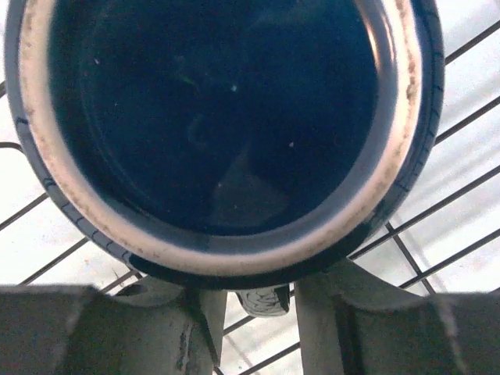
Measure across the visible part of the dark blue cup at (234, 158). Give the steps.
True size ≈ 8.6 cm
Edge pixels: (28, 158), (426, 158)
Size in pixels = 426 − 28 = 398 px
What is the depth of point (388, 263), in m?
0.176
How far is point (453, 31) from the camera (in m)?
0.155
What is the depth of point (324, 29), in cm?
7.4
